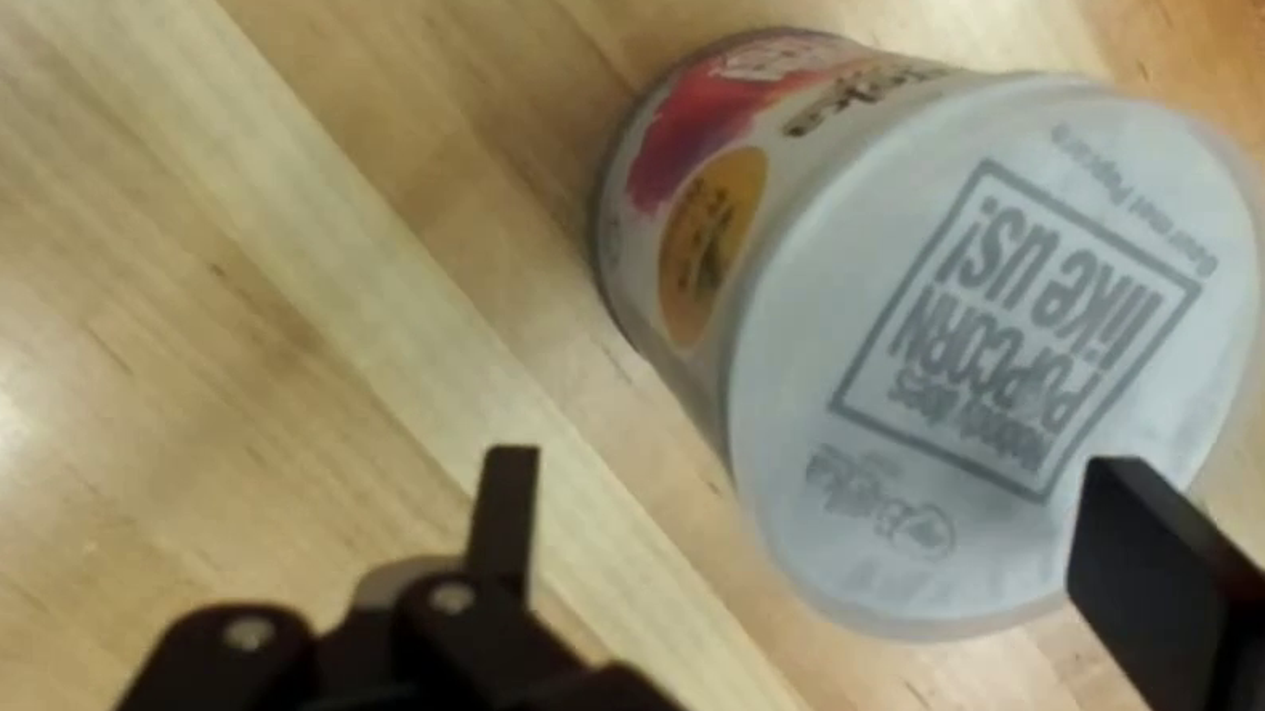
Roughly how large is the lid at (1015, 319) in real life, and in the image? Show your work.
True size ~ 7.8 cm
Endpoints: (765, 542), (1221, 137)
Size in pixels = sqrt((1221 - 765)**2 + (542 - 137)**2) = 610 px
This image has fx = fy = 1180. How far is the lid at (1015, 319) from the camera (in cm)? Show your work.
Distance from the camera = focal length * true size / size in pixels = 1180 * 7.8 / 610 = 15.1 cm
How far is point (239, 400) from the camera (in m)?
0.229
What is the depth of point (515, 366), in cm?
23.8
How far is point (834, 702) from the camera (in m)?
0.285
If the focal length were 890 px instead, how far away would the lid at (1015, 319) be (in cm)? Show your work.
Distance from the camera = focal length * true size / size in pixels = 890 * 7.8 / 610 = 11.4 cm
